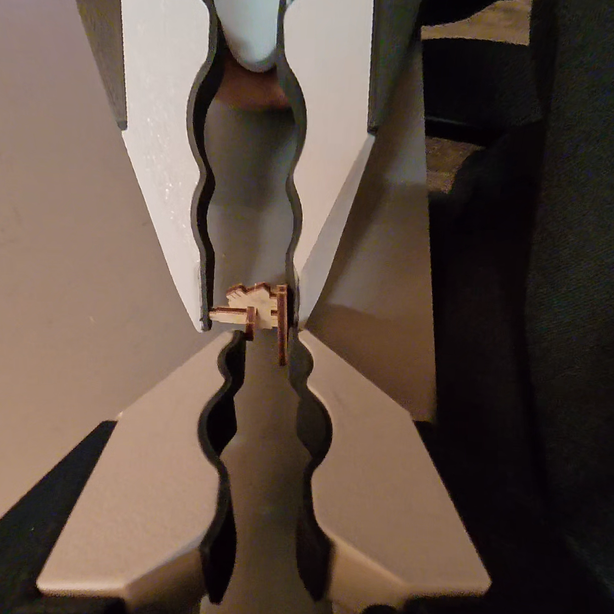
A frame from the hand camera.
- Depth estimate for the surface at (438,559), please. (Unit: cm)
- Maybe 6.4 centimeters.
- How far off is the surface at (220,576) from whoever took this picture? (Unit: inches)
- It's 2.6 inches away.
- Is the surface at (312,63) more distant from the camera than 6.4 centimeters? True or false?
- true
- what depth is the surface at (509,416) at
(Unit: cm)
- About 15.9 centimeters.
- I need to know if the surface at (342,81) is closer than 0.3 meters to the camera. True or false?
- true
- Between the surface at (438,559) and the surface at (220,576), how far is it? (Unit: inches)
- approx 1.4 inches
